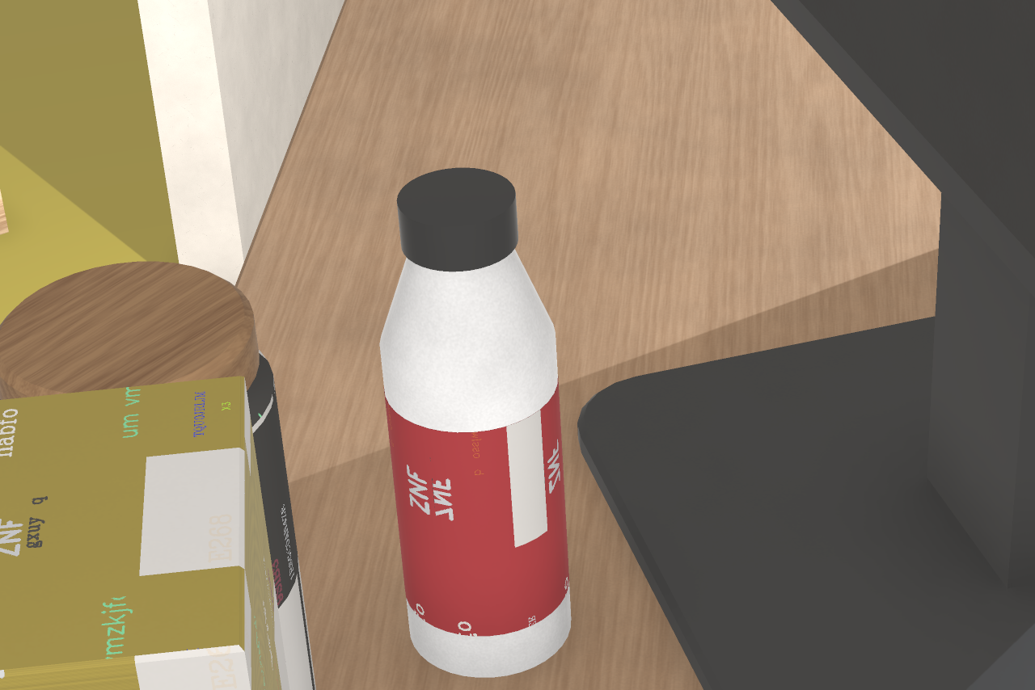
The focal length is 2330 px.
1. What depth would a depth sensor at the camera report for point 208,344? [cm] Round it.
approximately 53 centimetres
2. Please tell me the depth of point 245,414 as seen from the camera. [cm] Round it.
approximately 41 centimetres
3. Please give distance of point 245,414 from point 86,398. [cm] Round it.
approximately 3 centimetres
4. I'd like to know which is nearer the camera: point 885,473 or the bottle near 475,433.
the bottle near 475,433
5. How far is point 208,233 from where the picture was taken? [cm] Round it.
approximately 247 centimetres
